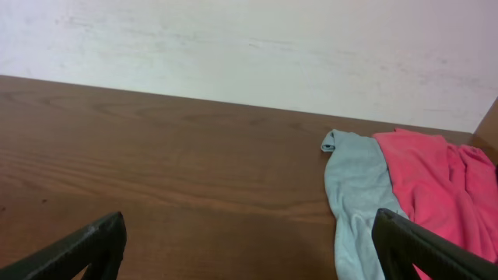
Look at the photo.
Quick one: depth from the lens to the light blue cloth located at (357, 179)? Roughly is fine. Roughly 39 cm
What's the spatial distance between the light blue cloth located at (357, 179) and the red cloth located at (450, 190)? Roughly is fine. Roughly 13 cm
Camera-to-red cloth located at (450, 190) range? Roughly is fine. Roughly 36 cm
